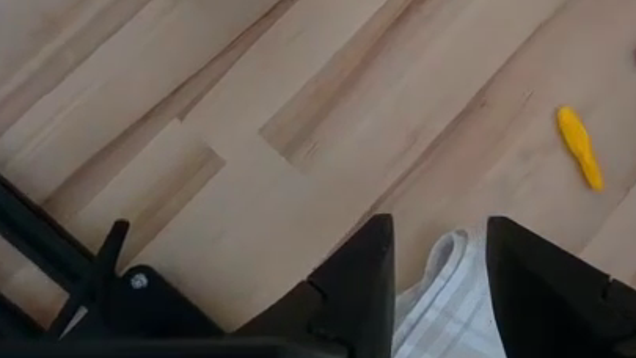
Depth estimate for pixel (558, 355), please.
roughly 69 millimeters
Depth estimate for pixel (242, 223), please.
roughly 366 millimeters
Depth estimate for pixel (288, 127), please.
roughly 364 millimeters
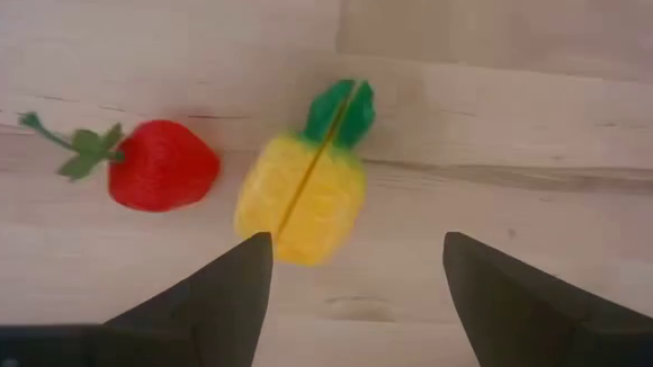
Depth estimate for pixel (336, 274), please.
roughly 196 millimeters
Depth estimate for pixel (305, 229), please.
roughly 137 millimeters
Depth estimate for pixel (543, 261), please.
roughly 198 millimeters
